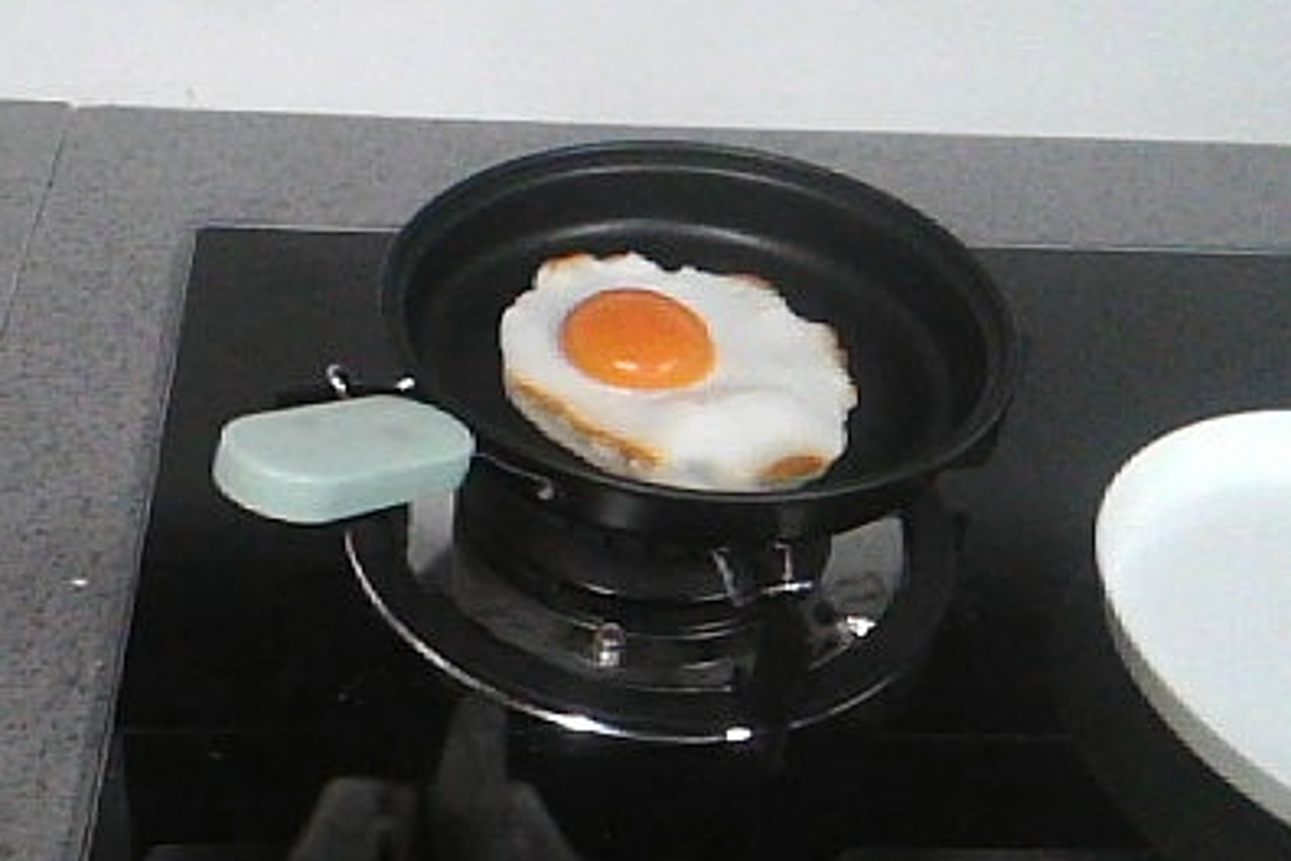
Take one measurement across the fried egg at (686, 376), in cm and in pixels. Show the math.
Real size ≈ 9.1 cm
Opposite edges: (499, 341), (848, 407)
Size in the image = √((848 - 499)² + (407 - 341)²) = 355 px
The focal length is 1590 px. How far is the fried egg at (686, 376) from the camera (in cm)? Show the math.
Depth = focal length × real size / size in the image = 1590 × 9.1 / 355 = 40.8 cm
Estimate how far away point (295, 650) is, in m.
0.430
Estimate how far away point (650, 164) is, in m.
0.472
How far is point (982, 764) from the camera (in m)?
0.410
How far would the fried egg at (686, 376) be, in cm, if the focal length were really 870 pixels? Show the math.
Depth = focal length × real size / size in the image = 870 × 9.1 / 355 = 22.3 cm
